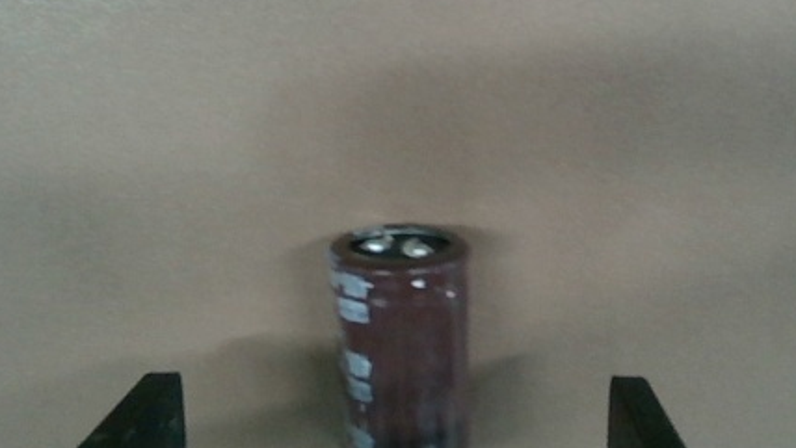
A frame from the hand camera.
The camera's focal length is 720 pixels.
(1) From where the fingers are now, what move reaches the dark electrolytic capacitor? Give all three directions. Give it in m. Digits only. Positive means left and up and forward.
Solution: -0.002, 0.016, -0.021
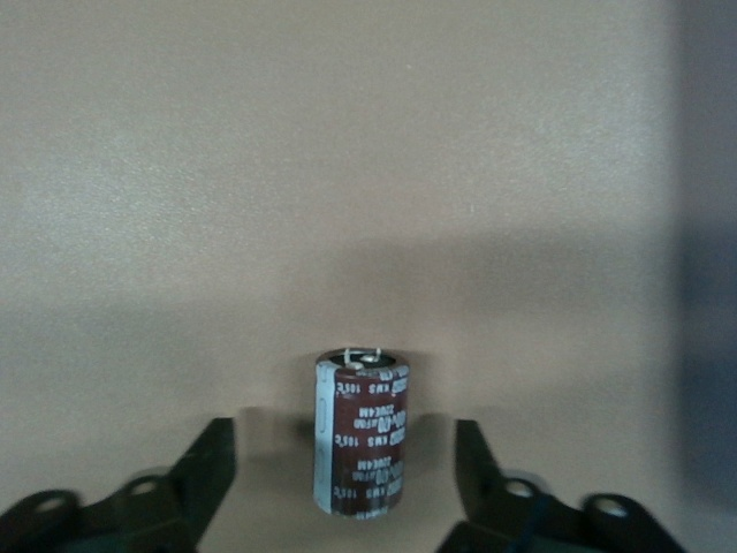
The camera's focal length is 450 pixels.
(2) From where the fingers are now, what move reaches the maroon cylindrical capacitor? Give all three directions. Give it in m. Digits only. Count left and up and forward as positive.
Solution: -0.007, 0.021, -0.033
